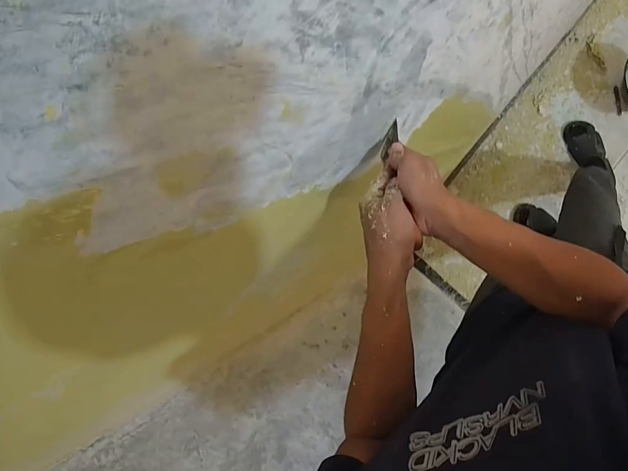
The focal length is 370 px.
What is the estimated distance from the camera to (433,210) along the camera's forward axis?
0.382 metres

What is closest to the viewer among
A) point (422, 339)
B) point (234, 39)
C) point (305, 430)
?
point (234, 39)

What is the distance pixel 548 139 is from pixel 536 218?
28.2 centimetres

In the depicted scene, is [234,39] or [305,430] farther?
[305,430]

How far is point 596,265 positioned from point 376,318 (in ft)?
0.783

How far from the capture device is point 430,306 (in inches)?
46.43

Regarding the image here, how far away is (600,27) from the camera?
2.736 feet

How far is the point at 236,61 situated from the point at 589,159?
46.75 inches

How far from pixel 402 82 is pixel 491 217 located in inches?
7.48

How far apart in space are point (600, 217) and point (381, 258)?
44.3cm

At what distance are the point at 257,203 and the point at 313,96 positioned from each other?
13.2cm

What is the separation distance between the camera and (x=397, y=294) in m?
0.392

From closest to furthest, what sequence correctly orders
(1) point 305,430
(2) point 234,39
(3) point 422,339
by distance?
(2) point 234,39 → (1) point 305,430 → (3) point 422,339

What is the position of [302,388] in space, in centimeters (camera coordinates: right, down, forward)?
(-3.7, 33.0, 76.6)

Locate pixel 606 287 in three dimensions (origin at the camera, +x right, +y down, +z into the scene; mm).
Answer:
(275, 58, 276)

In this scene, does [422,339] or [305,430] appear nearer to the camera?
[305,430]

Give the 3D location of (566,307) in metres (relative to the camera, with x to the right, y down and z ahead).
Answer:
(0.245, 0.079, 0.305)

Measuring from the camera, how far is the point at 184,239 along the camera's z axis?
13.05 inches

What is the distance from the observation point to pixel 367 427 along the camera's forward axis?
389 mm

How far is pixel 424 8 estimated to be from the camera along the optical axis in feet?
0.980

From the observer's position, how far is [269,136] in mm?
308

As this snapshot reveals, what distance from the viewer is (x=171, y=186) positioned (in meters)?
0.264
